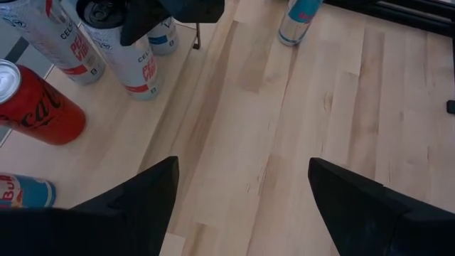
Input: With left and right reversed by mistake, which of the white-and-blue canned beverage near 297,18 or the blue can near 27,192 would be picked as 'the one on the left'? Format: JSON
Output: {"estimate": "the white-and-blue canned beverage"}
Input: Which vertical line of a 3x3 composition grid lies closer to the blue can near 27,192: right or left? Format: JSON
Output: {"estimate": "left"}
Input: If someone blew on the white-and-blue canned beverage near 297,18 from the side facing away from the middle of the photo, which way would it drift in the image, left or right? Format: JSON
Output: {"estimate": "left"}
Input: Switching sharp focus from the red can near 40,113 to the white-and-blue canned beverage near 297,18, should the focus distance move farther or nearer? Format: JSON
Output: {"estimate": "farther"}
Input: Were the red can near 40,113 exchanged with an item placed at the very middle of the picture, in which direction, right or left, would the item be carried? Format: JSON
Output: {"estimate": "left"}
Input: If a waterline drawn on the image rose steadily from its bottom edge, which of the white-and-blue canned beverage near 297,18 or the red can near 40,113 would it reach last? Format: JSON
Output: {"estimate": "the white-and-blue canned beverage"}
